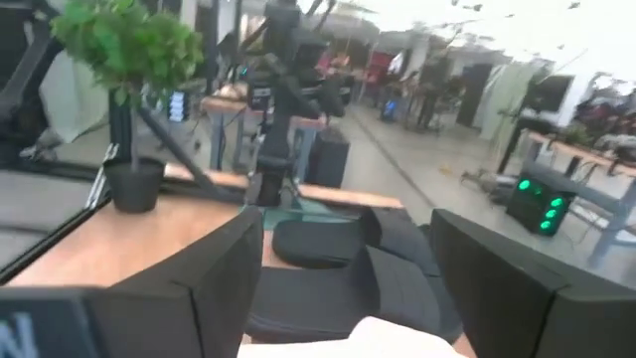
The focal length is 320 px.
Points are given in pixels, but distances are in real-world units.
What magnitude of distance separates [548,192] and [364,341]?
11.220 ft

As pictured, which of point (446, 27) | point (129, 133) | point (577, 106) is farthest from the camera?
point (446, 27)

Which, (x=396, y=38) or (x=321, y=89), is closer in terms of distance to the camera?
(x=321, y=89)

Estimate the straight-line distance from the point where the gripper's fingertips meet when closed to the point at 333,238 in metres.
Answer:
0.322

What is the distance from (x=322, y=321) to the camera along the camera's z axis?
11.70 inches

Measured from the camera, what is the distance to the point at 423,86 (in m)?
4.624

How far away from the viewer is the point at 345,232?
0.435m

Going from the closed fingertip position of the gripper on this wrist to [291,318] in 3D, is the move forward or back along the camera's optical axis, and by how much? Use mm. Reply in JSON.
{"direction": "forward", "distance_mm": 185}

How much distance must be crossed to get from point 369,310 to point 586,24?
195.96 inches

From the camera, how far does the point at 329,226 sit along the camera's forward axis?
441 mm

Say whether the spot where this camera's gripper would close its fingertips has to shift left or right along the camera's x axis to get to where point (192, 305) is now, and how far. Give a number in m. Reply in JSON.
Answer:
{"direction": "left", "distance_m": 0.033}

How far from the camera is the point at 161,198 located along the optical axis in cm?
79.3

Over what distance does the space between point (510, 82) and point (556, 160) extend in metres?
1.598

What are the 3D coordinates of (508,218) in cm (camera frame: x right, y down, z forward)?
(194.2, 41.4, 325.0)

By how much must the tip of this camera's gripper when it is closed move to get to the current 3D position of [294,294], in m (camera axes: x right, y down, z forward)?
(-0.032, 0.098, 0.212)

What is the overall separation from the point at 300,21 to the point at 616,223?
3.342 m

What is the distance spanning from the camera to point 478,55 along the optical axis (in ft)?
14.136

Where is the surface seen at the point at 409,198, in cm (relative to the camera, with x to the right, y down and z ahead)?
(96.2, 21.6, 331.6)

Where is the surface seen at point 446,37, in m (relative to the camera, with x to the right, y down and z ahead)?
(1.758, -1.878, 4.328)

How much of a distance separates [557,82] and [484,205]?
1.357 meters

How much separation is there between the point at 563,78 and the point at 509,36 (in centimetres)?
143.8

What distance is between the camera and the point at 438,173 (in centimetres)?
425.2

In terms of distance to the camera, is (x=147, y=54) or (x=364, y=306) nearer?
(x=364, y=306)

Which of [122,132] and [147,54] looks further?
[122,132]

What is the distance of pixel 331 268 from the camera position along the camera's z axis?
37.0cm

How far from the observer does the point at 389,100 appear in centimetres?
477.1

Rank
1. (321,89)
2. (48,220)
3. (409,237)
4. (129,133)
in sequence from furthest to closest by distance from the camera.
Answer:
(129,133) > (48,220) > (321,89) > (409,237)
